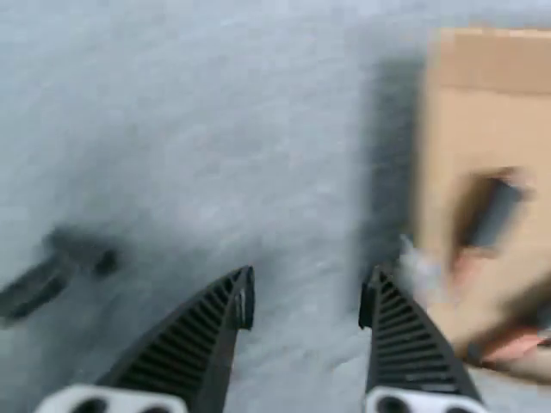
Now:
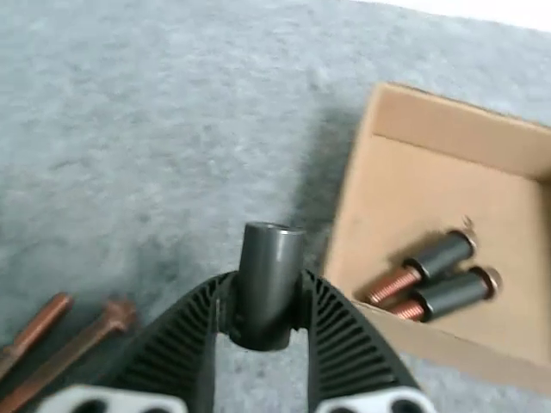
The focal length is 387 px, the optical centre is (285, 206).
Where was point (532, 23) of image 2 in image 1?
out of view
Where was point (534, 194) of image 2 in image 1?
out of view
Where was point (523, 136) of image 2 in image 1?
out of view
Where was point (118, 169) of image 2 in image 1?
[189, 196]
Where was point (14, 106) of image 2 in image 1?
[75, 137]
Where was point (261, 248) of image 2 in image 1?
moved
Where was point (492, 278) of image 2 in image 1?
out of view
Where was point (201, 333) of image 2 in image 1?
on the gripper
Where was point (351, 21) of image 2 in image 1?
out of view
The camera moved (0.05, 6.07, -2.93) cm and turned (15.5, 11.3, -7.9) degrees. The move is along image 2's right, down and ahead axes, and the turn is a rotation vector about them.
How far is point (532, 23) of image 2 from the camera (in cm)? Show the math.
Same point in image 1: out of view, so can't triangulate
Depth by eye ≈ 40.7 cm
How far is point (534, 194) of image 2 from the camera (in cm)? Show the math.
Same point in image 1: out of view, so can't triangulate
Depth by eye ≈ 25.3 cm
